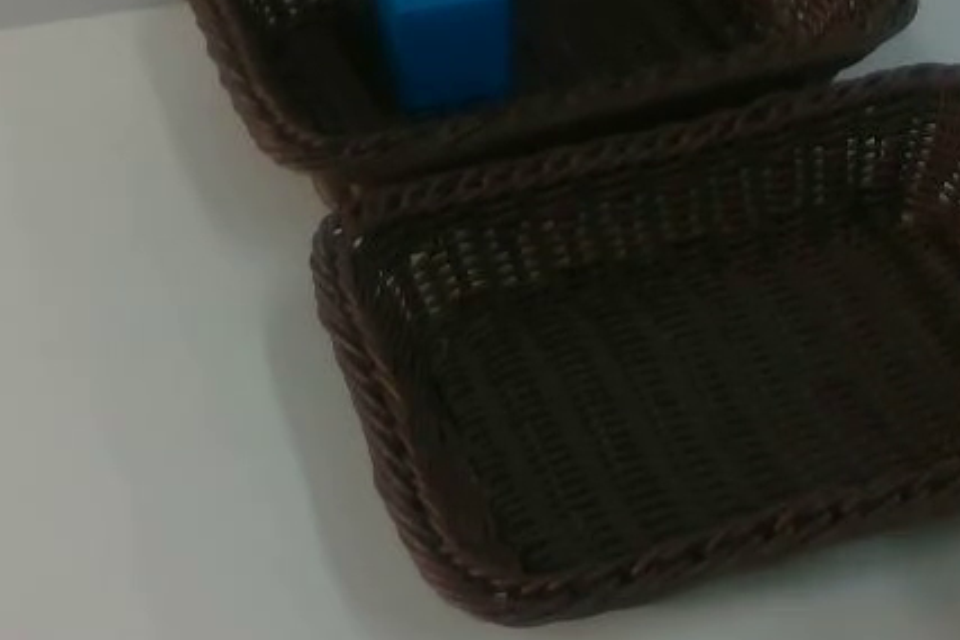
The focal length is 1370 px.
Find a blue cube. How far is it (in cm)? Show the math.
Pixel: (444, 12)
Endpoints: (380, 32), (509, 13)
Apparent size = sqrt((509 - 380)^2 + (32 - 13)^2) = 130 px
Physical size ≈ 5.5 cm
Distance = focal length * physical size / apparent size = 1370 * 5.5 / 130 = 58.0 cm
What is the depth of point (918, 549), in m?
0.496
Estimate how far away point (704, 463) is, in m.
0.501
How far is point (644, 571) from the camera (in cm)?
41.7
